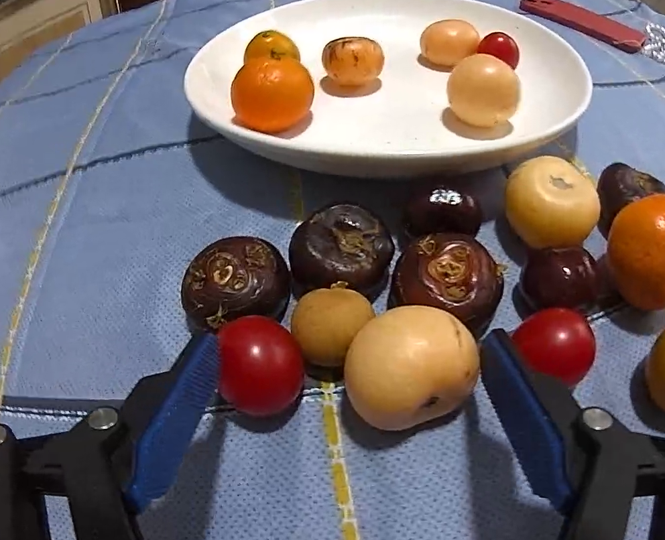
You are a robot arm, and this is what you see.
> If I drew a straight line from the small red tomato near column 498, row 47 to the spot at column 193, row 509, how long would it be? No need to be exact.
29 cm.
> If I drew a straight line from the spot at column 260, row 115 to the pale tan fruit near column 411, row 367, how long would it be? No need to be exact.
15 cm.
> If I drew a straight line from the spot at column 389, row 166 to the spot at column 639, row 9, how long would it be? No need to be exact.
51 cm.
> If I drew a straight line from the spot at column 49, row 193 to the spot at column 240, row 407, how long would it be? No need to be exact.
21 cm.
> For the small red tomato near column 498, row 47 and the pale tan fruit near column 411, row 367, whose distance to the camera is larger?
The small red tomato.
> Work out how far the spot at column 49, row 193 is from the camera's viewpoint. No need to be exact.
22 cm.
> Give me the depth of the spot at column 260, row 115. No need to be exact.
20 cm.
